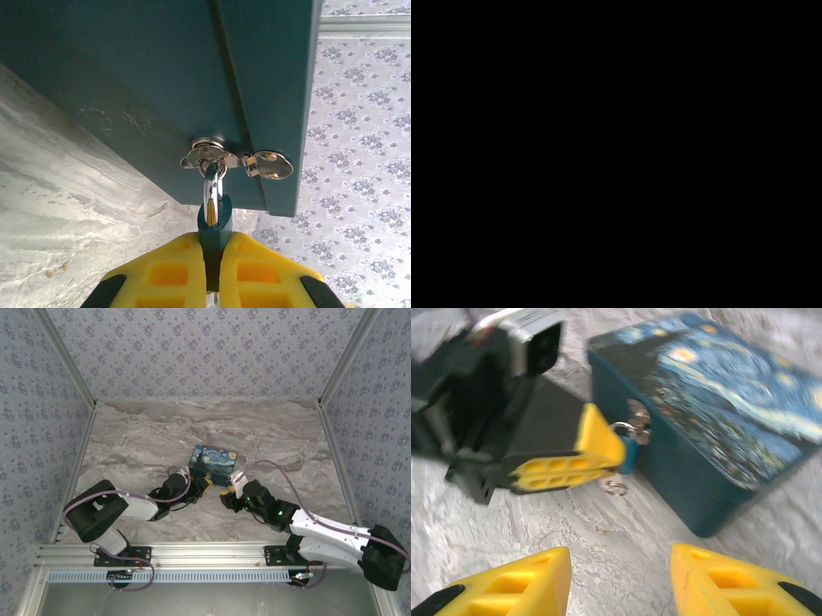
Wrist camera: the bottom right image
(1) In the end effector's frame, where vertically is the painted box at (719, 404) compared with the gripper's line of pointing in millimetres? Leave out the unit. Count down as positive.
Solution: -35
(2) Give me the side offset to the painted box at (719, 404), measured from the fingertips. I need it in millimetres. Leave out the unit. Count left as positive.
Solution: -69
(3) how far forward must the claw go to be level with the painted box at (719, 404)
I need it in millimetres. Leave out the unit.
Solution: 102
